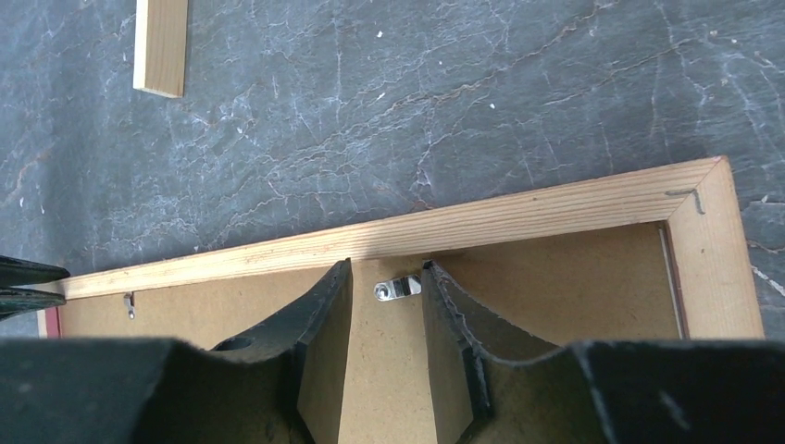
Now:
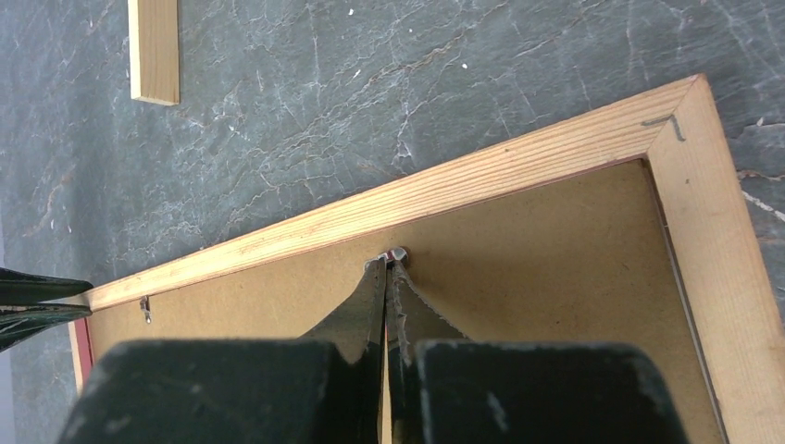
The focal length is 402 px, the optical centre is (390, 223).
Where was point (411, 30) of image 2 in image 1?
[441, 63]
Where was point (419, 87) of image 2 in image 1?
[445, 119]
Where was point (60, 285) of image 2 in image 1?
[35, 270]
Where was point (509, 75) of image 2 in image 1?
[536, 121]
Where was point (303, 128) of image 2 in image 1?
[318, 141]
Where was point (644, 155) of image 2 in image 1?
[665, 221]
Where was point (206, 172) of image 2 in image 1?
[208, 171]
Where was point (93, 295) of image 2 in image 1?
[71, 284]
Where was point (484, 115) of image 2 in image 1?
[508, 156]
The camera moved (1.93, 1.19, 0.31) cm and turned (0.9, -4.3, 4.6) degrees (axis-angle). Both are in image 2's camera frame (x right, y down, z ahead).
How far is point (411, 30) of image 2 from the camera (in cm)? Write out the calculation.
Match in image 1: (441, 63)
Lens distortion: small
Corrected for the turn = (441, 63) rotated by (-0.9, 4.3, -4.6) degrees = (459, 64)
Disparity in x = 459 − 411 = 48 px
Pixels from centre = 459 − 390 = 69 px
Depth = (focal length × move right − pixels from centre × move ahead) ÷ disparity = (402 × 1.93 − 69 × 0.31) ÷ 48 = (775.86 − 21.39) ÷ 48 = 754.47 ÷ 48 = 15.7 cm
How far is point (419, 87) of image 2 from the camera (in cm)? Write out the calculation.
Match in image 1: (445, 119)
Lens distortion: small
Corrected for the turn = (445, 119) rotated by (-0.9, 4.3, -4.6) degrees = (467, 119)
Disparity in x = 467 − 419 = 48 px
Pixels from centre = 467 − 390 = 77 px
Depth = (focal length × move right − pixels from centre × move ahead) ÷ disparity = (402 × 1.93 − 77 × 0.31) ÷ 48 = (775.86 − 23.87) ÷ 48 = 751.99 ÷ 48 = 15.7 cm
